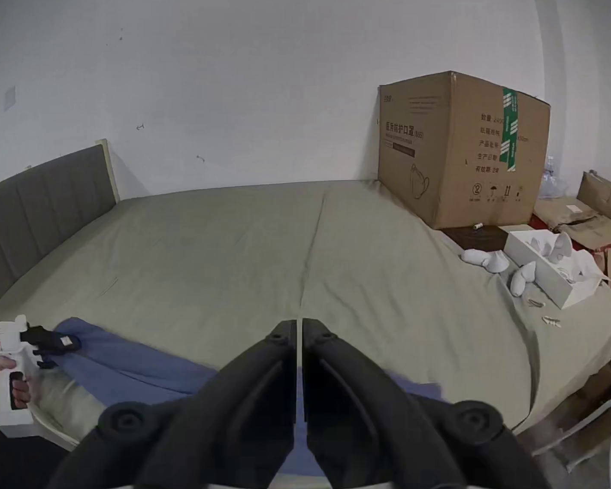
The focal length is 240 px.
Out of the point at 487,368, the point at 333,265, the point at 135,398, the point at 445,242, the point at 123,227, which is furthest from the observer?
the point at 123,227

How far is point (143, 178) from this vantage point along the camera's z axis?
1.135m

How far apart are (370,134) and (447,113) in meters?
0.612

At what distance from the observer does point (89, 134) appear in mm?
946

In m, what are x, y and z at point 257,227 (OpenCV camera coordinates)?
(-0.153, -0.053, 0.767)

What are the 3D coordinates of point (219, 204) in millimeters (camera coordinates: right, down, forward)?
(-358, -162, 962)

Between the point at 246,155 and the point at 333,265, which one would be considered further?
the point at 246,155

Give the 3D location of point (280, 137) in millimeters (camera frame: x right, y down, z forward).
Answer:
(-119, -526, 1112)

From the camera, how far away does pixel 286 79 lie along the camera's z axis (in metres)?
0.972

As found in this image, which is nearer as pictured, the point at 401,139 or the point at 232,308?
the point at 232,308

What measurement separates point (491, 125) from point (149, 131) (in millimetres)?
1505

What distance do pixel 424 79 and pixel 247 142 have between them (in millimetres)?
847

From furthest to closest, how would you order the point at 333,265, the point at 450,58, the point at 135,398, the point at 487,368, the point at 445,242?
1. the point at 450,58
2. the point at 445,242
3. the point at 333,265
4. the point at 487,368
5. the point at 135,398

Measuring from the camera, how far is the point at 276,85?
0.981m

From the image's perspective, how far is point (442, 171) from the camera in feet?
2.130

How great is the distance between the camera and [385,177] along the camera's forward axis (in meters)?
1.135

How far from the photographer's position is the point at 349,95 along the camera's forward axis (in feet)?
3.381

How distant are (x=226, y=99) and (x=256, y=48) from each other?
29.3 cm

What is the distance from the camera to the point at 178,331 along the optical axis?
0.397 meters

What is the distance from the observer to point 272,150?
1143 millimetres

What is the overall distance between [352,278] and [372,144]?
2.951ft

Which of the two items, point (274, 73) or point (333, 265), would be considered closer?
point (333, 265)

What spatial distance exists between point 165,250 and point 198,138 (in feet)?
2.314
